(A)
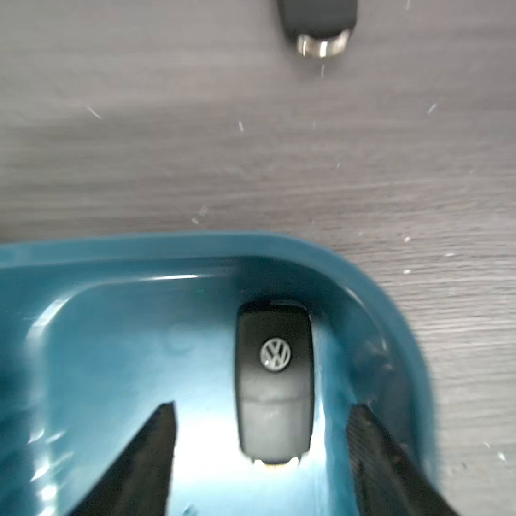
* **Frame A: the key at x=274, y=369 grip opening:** 1.2 in.
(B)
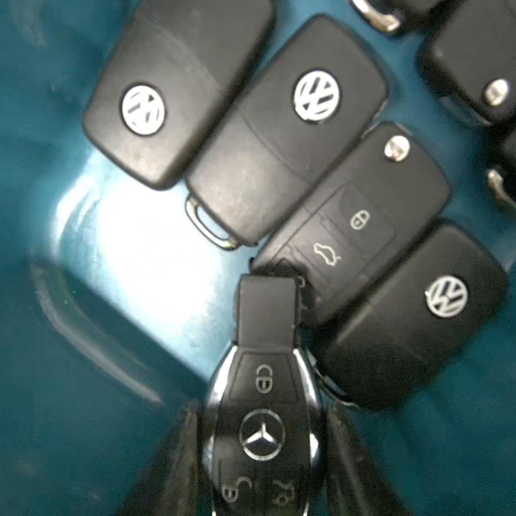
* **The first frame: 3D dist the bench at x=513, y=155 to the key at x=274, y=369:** 5.7 in.
